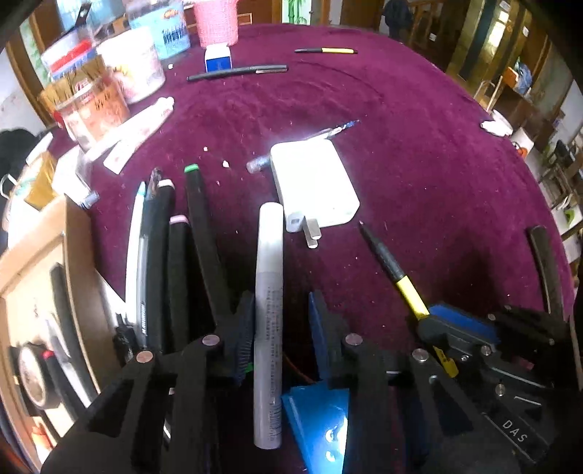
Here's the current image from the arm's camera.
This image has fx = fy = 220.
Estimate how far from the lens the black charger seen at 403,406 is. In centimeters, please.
not found
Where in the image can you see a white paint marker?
270,292
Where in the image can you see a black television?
not found
